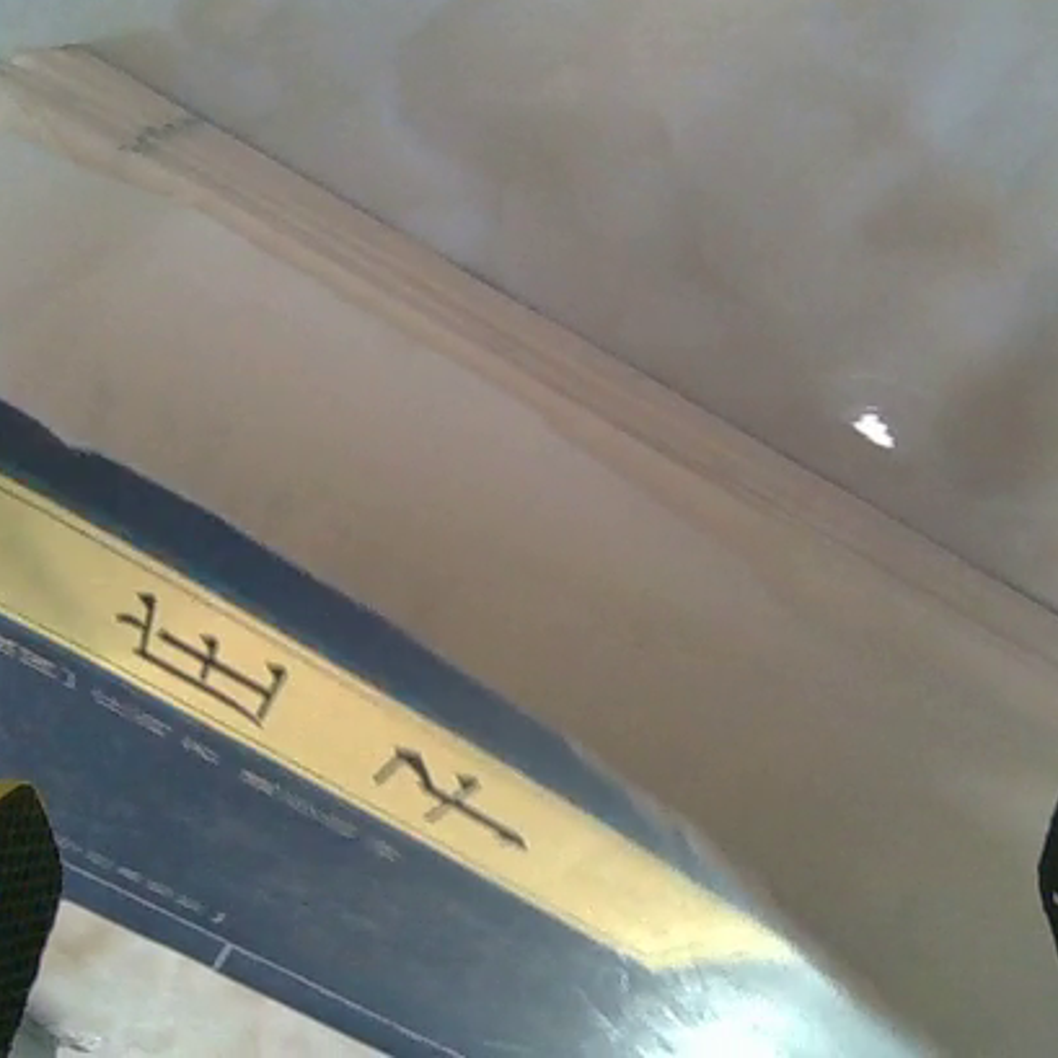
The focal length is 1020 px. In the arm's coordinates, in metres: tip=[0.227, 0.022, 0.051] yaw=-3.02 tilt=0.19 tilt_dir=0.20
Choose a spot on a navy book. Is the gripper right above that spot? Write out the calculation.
Navy book: at (109, 854)
Where the gripper would land: (609, 586)
Error right in the image ≈ -0.079 m
Error up in the image ≈ -0.058 m
Image right, in the arm's axes = (cos(yaw), sin(yaw)) = (cos(-3.02), sin(-3.02)) = (-0.993, -0.121)
Image up, in the arm's axes = (-sin(yaw), cos(yaw)) = (0.121, -0.993)
Move = error right · image right + error up · image up = -0.079 · (-0.993, -0.121) + (-0.058) · (0.121, -0.993) = (0.071, 0.067) m
New position = tip + move = (0.227, 0.022) + (0.071, 0.067) = (0.298, 0.089) m
Length of the move = √(0.071² + 0.067²) = 0.098 m
Lined up (within 0.02 m)? 0.098 ≥ 0.02, so no
